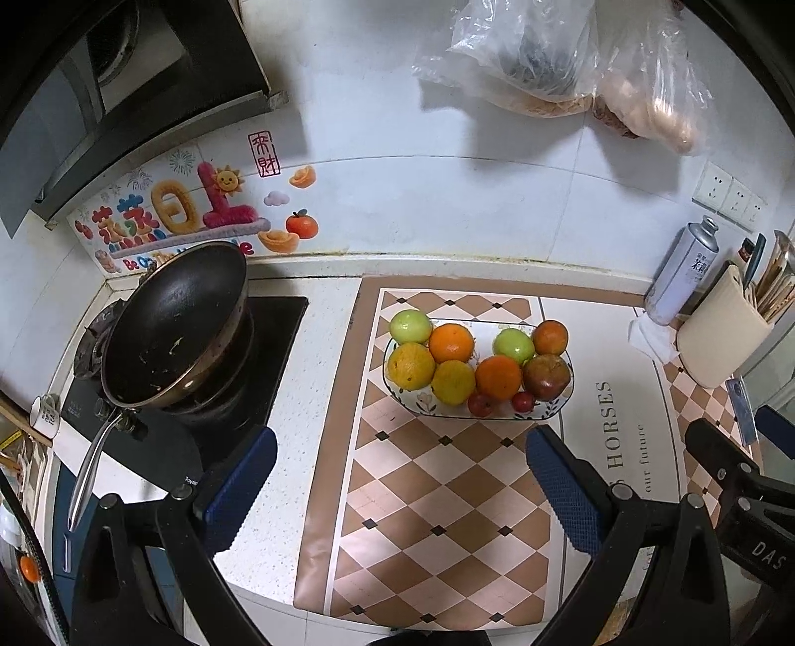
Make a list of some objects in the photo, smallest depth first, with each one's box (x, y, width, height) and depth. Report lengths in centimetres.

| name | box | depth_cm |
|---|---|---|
| brown pomegranate | [522, 354, 49, 48] | 35.3 |
| small red fruit | [468, 392, 25, 25] | 35.8 |
| yellow fruit | [431, 360, 45, 45] | 36.2 |
| orange fruit | [475, 355, 47, 46] | 36.3 |
| small red fruit | [511, 391, 25, 22] | 36.5 |
| black gas stove | [61, 296, 247, 195] | 37.1 |
| yellow fruit | [387, 342, 49, 49] | 37.3 |
| green apple | [492, 328, 43, 38] | 39.3 |
| white fruit plate | [382, 319, 192, 102] | 40.0 |
| orange fruit | [428, 323, 47, 41] | 40.4 |
| green apple | [390, 309, 43, 35] | 40.4 |
| black frying pan | [101, 242, 146, 166] | 43.2 |
| small red fruit | [285, 209, 34, 31] | 49.3 |

